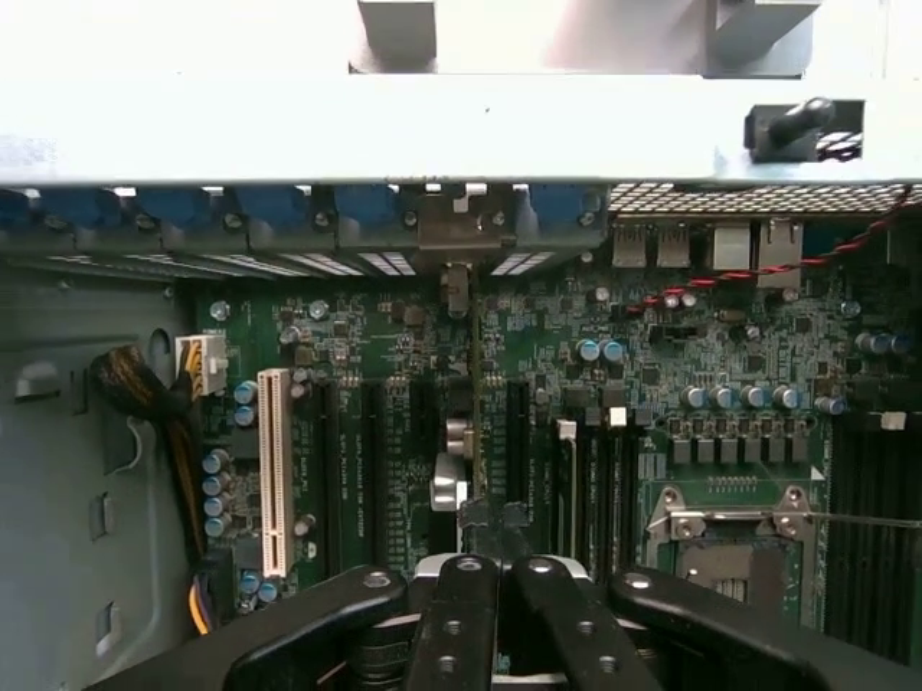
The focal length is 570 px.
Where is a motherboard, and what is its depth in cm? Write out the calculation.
Pixel: (600, 409)
Opposite edges: (202, 413), (832, 429)
Apparent size = √((832 - 202)² + (429 - 413)²) = 630 px
Real size ≈ 27.4 cm
Depth = focal length × real size / apparent size = 570 × 27.4 / 630 = 24.8 cm
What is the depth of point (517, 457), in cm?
24.2
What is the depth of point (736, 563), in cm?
24.7
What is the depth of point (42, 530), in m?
0.158
